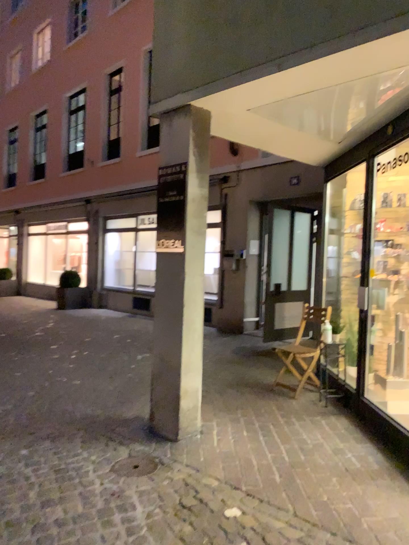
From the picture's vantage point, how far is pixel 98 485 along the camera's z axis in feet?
8.63

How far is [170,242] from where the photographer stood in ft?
10.5

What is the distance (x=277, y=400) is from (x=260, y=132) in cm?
246

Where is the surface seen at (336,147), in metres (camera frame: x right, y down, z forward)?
(1.18, -1.07, 4.04)

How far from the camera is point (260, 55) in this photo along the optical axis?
268 centimetres

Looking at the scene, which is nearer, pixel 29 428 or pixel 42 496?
pixel 42 496

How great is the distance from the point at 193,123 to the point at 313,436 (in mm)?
2483

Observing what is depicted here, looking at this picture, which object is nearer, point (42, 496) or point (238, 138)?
point (42, 496)

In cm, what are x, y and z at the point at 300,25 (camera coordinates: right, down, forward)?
(53, -131, 247)

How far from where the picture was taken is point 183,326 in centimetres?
324

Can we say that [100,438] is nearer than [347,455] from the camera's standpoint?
No

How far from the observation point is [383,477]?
279 centimetres

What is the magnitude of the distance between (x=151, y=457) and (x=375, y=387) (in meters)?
2.14

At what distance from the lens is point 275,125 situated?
3.51m

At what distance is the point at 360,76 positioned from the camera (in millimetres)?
2545

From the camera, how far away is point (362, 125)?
3371mm

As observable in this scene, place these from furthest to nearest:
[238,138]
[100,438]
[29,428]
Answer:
[238,138] > [29,428] > [100,438]

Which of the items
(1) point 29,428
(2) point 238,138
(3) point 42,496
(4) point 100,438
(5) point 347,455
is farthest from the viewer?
(2) point 238,138

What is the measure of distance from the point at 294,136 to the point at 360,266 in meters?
1.23

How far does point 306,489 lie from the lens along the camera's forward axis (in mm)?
2615

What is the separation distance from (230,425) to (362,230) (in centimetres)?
196

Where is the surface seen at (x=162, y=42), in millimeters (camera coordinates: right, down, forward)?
(-308, -1654, 3346)

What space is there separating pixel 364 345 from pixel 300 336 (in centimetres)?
108
